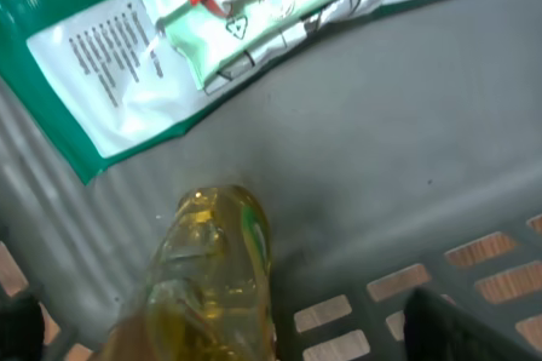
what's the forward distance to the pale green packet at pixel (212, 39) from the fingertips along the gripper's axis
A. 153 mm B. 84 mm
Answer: B
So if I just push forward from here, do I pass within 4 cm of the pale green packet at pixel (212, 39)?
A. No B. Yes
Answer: A
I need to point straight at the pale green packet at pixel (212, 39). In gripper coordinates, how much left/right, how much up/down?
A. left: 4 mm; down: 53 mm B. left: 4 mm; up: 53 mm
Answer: B
